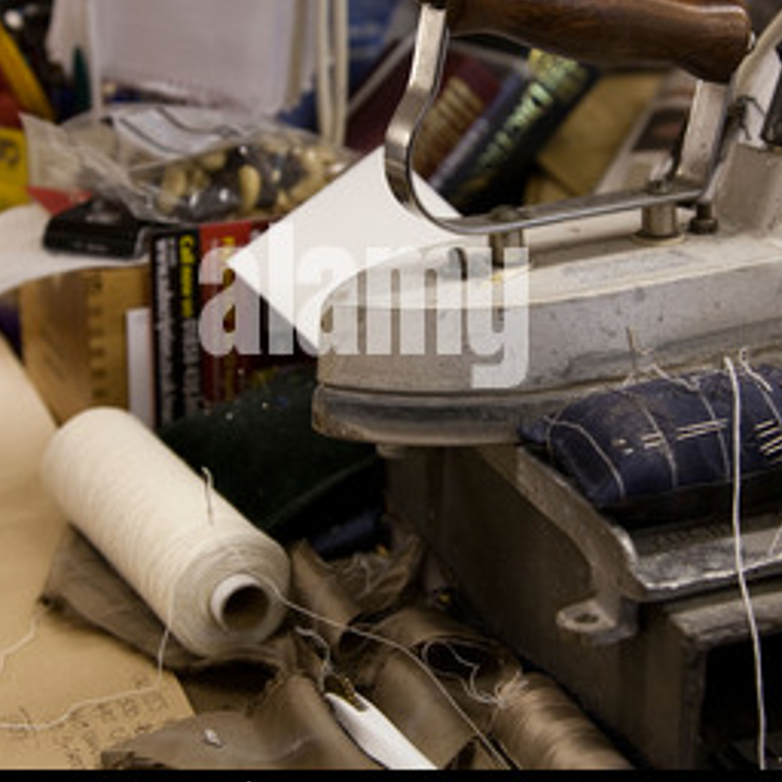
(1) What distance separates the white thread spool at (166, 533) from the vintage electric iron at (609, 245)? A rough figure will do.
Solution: 222 mm
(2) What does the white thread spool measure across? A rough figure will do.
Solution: 53 mm
